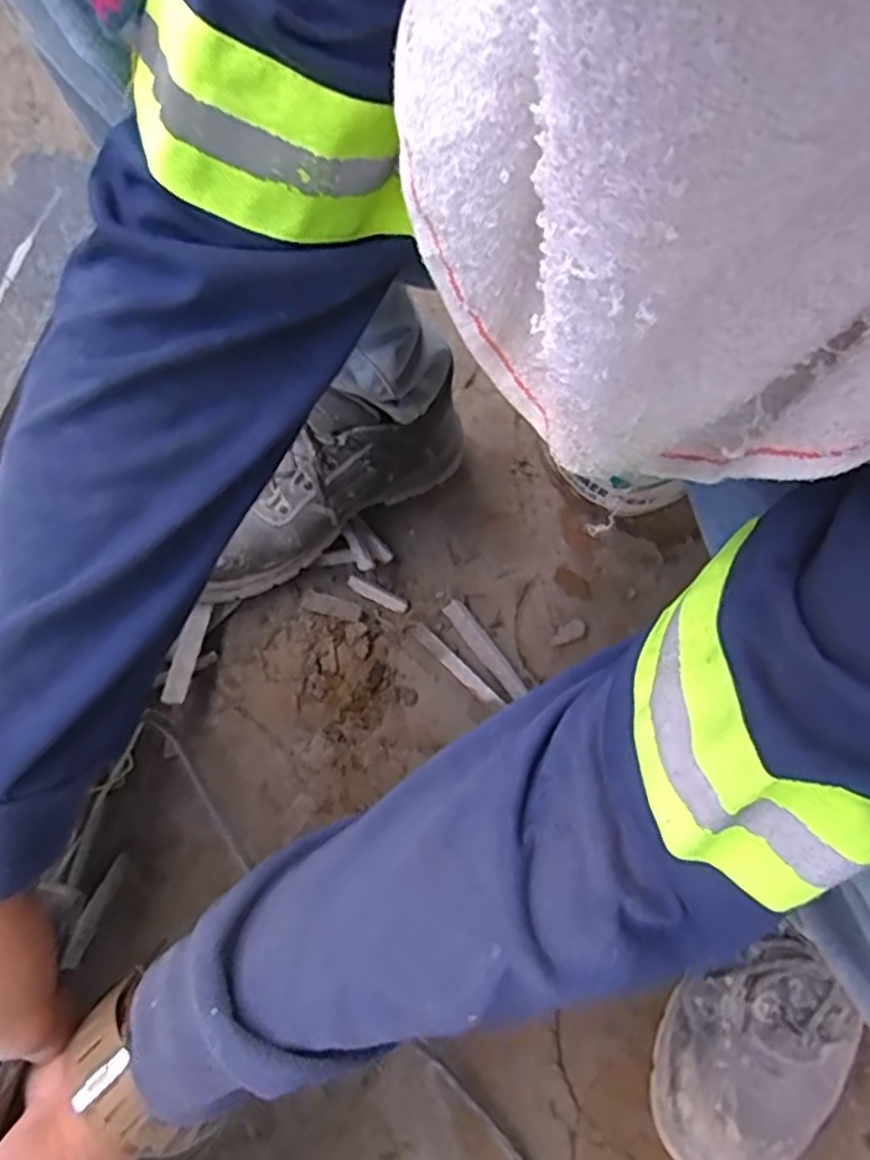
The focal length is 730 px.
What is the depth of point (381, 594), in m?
0.660
